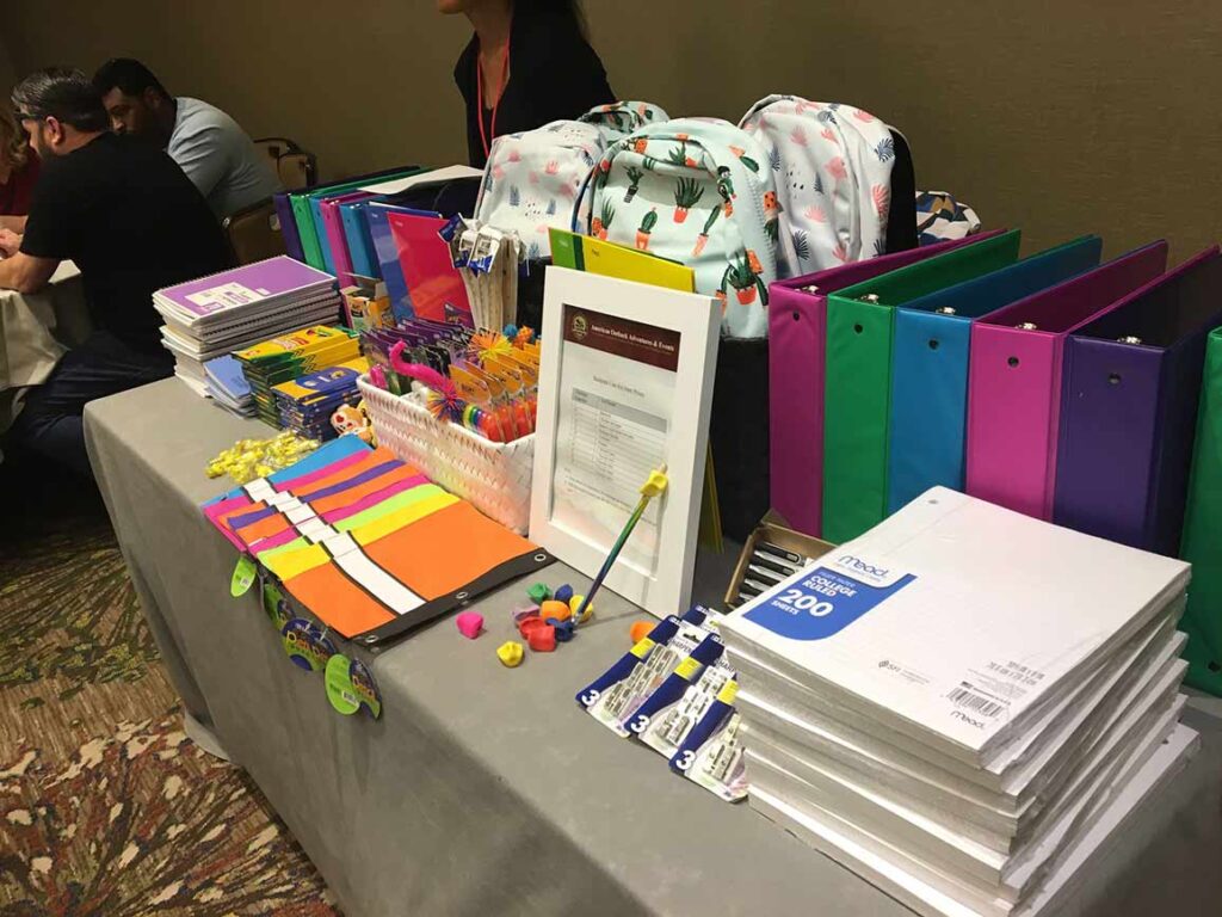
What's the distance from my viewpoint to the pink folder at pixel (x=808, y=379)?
Roughly 134.7 cm.
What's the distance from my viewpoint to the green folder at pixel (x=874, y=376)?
Roughly 129.1 cm.
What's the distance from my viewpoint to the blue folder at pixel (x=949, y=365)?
Roughly 123.7 cm.
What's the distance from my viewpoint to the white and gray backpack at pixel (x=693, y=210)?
Roughly 148.5 cm.
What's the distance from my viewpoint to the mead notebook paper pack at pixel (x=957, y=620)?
Roughly 108.7 cm.
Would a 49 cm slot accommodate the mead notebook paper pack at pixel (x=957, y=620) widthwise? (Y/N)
Y
